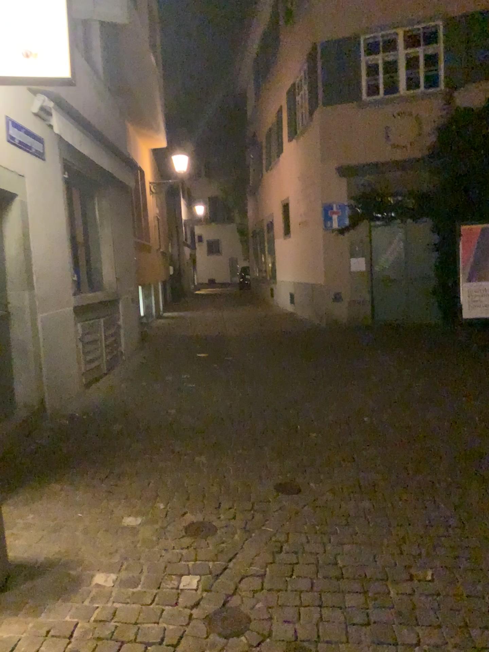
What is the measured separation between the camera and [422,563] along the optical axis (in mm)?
2711

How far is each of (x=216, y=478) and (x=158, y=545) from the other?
933mm

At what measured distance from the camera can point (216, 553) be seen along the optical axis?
9.22 feet

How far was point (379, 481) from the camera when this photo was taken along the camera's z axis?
3723 millimetres

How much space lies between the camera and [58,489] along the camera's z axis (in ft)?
11.6

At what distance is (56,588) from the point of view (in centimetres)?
250

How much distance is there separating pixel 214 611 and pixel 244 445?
210cm

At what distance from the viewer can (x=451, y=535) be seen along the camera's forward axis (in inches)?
118

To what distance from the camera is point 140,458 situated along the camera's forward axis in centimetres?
411

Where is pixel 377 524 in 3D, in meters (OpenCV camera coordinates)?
(0.77, 1.18, 3.11)

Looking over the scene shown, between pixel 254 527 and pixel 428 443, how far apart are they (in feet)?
6.59

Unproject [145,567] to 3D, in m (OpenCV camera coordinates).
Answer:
(-0.48, 1.23, 2.67)

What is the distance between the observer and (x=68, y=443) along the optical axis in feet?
14.5

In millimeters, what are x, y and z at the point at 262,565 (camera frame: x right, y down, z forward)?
(94, 1229, 2697)

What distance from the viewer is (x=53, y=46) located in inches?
140
